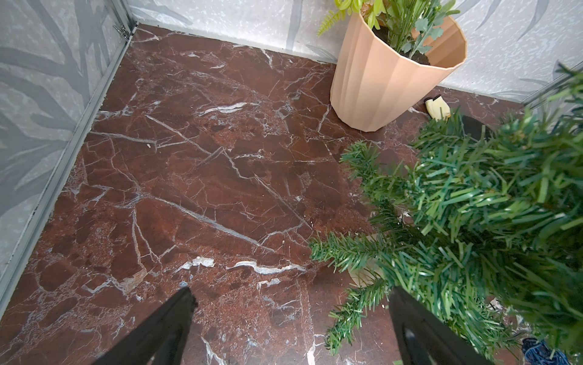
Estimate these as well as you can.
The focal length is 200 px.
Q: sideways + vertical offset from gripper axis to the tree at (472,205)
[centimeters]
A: right by 11.8; up by 1.5
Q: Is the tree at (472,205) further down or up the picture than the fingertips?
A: Up.
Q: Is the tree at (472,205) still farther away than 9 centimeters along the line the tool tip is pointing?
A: No.
